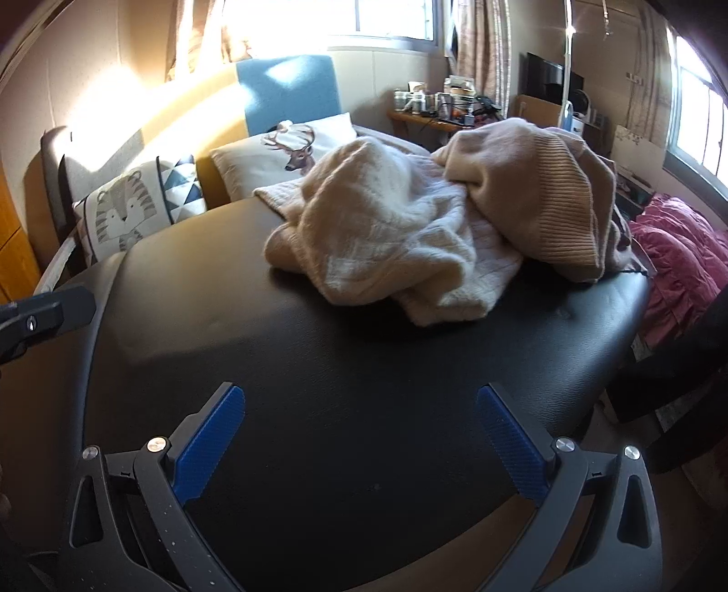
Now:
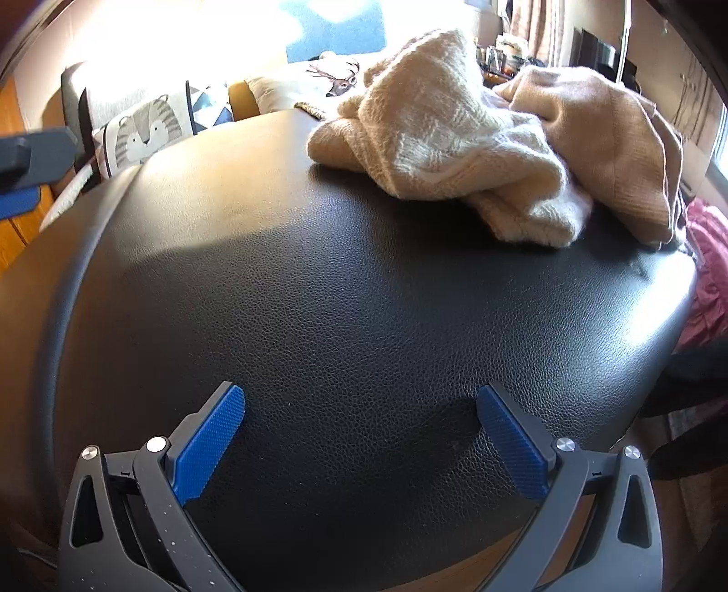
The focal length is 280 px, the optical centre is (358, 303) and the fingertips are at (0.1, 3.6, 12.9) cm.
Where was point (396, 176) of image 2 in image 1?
[329, 292]
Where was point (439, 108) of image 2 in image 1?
[357, 228]
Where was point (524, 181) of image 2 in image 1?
[432, 278]
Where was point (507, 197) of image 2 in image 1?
[421, 291]
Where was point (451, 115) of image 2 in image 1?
[368, 232]
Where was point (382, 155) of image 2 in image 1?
[317, 275]
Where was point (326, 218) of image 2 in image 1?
[282, 326]
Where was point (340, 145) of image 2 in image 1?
[289, 255]
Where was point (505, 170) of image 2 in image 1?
[412, 274]
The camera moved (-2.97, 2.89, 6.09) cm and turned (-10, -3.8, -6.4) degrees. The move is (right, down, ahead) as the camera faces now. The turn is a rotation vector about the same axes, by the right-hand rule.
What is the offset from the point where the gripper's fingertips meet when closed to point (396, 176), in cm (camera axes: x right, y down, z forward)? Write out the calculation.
Same point in image 1: (329, 292)
Lens distortion: too large to triangulate
Estimated depth ≈ 16.2 cm
Right of the camera ≈ 2.4 cm
Down from the camera ≈ -8.0 cm
Offset = (right, down, depth) - fingertips = (2.4, -8.0, 16.2) - (0.1, 3.6, 12.9) = (2.3, -11.6, 3.3) cm
Between the fingers? no
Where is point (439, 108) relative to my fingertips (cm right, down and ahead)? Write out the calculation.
Same point in image 1: (357, 228)
Lens distortion: too large to triangulate
Estimated depth ≈ 14.0 cm
Right of the camera ≈ 5.1 cm
Down from the camera ≈ -12.3 cm
Offset = (right, down, depth) - fingertips = (5.1, -12.3, 14.0) - (0.1, 3.6, 12.9) = (5.0, -15.9, 1.1) cm
Between the fingers? no
